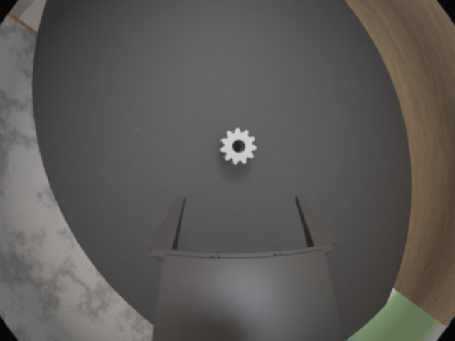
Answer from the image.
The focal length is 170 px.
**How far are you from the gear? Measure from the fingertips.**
5.4 cm.

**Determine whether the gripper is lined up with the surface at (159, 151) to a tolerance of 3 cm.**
No.

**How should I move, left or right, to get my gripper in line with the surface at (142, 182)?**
Left.

